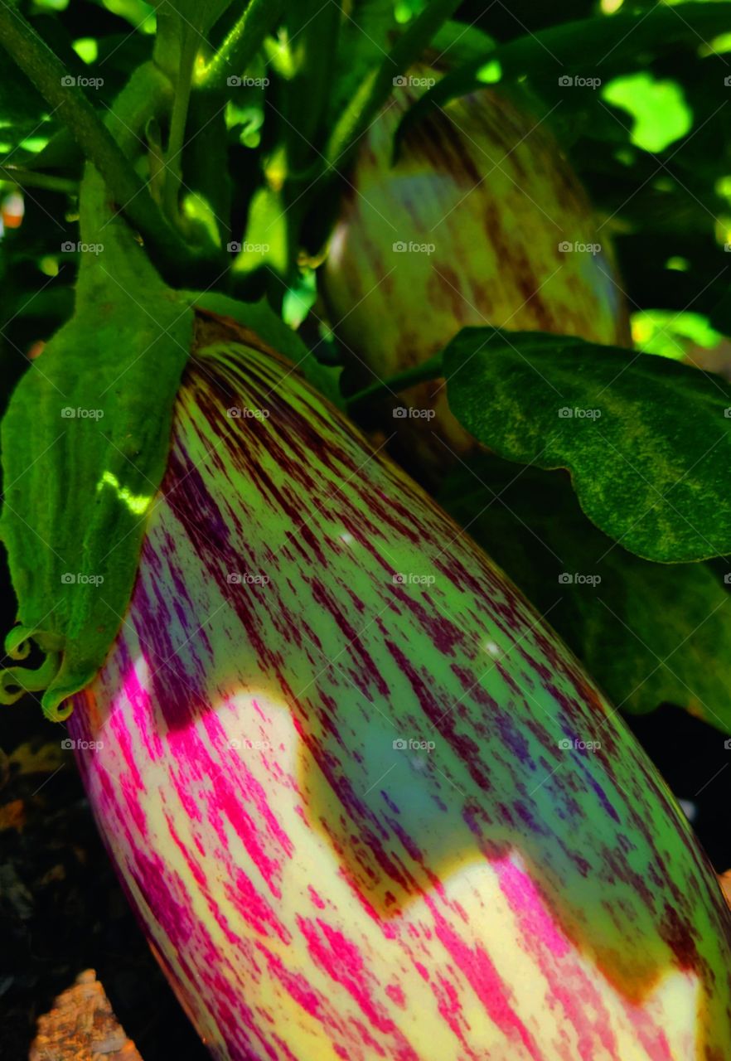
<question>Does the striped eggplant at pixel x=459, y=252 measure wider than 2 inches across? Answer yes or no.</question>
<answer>yes</answer>
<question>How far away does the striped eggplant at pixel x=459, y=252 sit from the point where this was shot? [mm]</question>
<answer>That's 457 millimetres.</answer>
